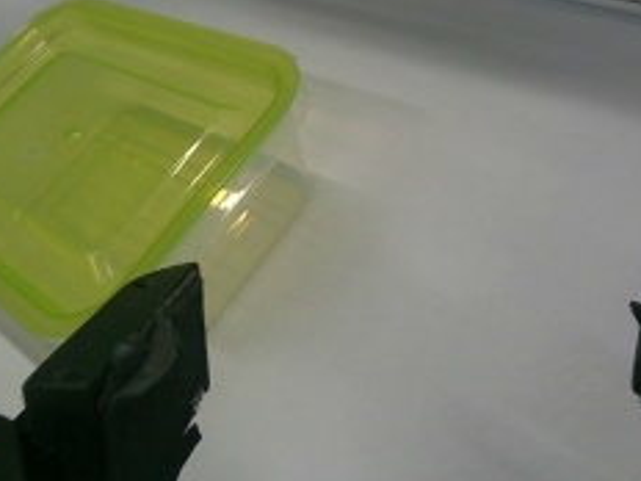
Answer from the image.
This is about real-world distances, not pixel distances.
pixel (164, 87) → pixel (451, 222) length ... 108 mm
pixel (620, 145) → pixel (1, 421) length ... 189 mm
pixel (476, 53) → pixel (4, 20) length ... 301 mm
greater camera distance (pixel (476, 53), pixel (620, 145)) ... pixel (476, 53)
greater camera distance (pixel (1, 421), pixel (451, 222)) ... pixel (451, 222)
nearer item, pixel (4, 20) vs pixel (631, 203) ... pixel (631, 203)
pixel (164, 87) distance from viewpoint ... 211 mm
